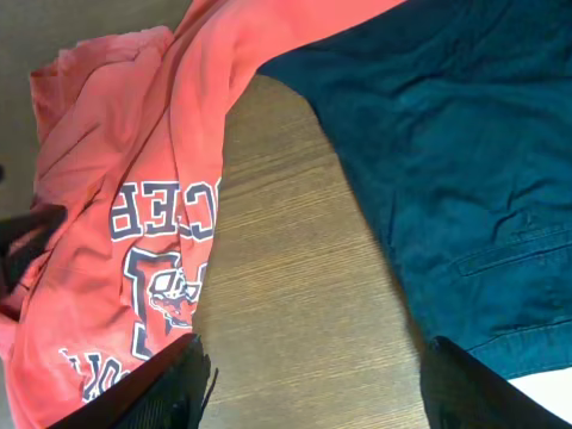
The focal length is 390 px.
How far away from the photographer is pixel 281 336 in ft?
1.149

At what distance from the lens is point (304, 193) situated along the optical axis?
1.139 ft

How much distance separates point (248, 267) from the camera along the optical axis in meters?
0.357

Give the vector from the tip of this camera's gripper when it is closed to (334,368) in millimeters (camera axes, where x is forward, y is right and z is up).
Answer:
(246, 37, -103)

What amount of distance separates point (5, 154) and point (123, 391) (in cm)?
43.7

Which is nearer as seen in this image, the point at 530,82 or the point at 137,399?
the point at 137,399

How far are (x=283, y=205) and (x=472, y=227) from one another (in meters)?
0.161

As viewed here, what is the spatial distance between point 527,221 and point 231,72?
270mm

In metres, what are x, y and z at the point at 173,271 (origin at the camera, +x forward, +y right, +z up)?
(0.347, -0.098, -0.050)

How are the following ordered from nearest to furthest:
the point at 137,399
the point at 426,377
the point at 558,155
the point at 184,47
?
the point at 137,399 → the point at 426,377 → the point at 558,155 → the point at 184,47

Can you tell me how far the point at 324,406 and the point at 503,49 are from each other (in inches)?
13.43

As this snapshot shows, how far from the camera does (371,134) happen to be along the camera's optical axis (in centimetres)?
31.7

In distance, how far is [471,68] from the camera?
30.7 cm

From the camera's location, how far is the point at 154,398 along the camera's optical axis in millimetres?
68

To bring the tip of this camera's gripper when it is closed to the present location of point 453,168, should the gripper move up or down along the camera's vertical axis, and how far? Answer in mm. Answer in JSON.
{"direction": "up", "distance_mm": 72}

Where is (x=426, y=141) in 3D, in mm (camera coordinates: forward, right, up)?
(309, 115, 60)

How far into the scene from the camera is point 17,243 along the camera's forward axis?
0.300 m

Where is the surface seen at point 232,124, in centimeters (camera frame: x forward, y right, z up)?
(36.1, -4.8, 8.3)

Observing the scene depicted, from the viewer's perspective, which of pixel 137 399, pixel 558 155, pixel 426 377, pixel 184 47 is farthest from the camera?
pixel 184 47

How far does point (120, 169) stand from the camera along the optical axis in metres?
0.354

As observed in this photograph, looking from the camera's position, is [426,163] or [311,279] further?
[311,279]

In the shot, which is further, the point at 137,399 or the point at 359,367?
the point at 359,367

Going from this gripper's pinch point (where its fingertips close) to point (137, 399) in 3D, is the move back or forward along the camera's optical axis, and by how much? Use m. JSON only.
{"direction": "back", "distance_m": 0.032}

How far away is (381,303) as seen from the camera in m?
0.333

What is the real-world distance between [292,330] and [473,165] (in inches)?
8.28

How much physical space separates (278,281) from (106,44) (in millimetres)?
266

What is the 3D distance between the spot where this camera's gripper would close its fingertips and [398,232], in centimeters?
22.4
